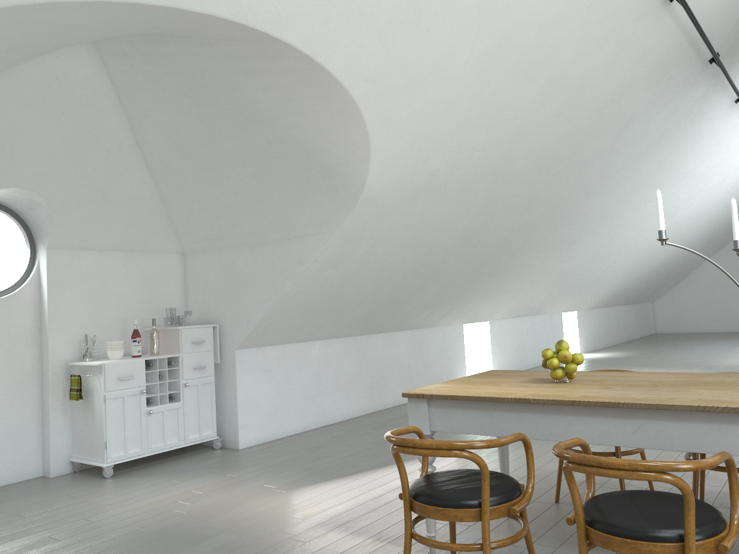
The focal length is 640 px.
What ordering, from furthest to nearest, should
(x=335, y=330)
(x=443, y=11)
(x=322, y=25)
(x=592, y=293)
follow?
(x=592, y=293) → (x=335, y=330) → (x=443, y=11) → (x=322, y=25)

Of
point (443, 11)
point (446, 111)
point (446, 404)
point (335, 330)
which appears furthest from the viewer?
point (335, 330)

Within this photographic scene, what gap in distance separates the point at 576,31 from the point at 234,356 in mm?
4019

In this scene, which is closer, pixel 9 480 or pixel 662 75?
pixel 9 480

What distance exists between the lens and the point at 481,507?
241 centimetres

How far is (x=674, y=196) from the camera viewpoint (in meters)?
10.3

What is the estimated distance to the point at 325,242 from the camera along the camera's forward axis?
5.31 m

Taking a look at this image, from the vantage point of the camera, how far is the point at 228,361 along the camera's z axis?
599cm

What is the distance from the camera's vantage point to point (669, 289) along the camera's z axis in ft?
60.0

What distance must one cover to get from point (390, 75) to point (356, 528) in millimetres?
2721

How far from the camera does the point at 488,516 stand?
2.40 m

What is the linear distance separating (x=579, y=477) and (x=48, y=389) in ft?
13.7

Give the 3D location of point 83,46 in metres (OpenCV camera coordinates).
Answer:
(-1.93, -1.43, 4.32)

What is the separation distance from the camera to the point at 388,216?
5521mm

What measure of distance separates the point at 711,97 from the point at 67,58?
698 cm

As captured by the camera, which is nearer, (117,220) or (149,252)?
(117,220)

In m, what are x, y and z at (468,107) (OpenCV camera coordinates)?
(0.74, -1.14, 4.84)

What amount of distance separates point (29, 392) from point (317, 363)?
107 inches

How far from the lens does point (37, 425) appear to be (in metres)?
5.28

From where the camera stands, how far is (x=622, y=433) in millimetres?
2601

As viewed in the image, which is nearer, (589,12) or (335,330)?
(589,12)

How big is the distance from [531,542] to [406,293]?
4.56m

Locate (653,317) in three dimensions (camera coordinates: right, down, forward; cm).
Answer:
(819, 171, 1846)
